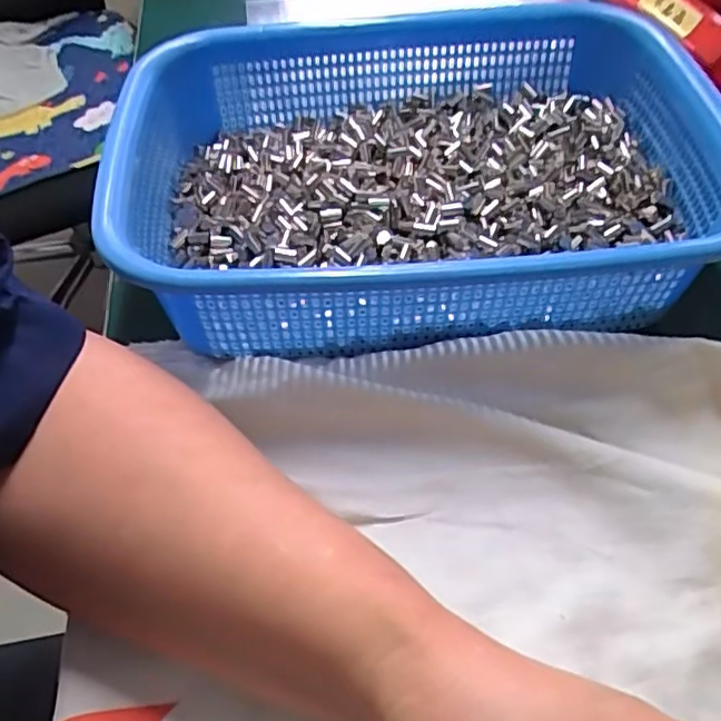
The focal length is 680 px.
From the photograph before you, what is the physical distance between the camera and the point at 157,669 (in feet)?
0.77

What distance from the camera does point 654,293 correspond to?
0.981 feet

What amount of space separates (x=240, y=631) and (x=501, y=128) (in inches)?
11.72

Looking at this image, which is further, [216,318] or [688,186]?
[688,186]

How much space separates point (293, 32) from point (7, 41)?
3.423 feet

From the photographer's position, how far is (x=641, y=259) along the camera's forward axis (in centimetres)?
26.1

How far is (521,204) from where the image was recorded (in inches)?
13.30

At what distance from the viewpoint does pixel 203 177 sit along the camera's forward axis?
0.37m

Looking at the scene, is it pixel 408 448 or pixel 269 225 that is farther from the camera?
pixel 269 225

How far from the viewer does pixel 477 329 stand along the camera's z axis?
30.5 centimetres

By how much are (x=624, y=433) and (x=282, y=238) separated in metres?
0.18

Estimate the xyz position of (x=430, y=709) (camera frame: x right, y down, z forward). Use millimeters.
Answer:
(18, 89, 171)

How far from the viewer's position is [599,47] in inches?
15.30

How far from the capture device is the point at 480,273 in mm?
258

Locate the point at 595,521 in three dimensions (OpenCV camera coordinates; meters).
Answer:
(0.093, 0.064, 0.267)

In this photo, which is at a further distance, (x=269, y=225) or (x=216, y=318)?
(x=269, y=225)

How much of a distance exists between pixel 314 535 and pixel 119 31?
1.20m

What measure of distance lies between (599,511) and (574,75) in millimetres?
268

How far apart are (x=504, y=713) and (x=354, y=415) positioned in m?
0.15

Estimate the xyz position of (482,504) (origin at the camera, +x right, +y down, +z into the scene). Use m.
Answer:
(0.050, 0.059, 0.276)

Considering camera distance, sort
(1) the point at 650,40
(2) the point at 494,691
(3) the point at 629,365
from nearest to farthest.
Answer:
(2) the point at 494,691 → (3) the point at 629,365 → (1) the point at 650,40

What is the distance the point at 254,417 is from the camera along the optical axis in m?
0.29

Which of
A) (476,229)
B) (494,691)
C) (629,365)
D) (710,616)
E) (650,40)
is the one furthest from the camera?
(650,40)
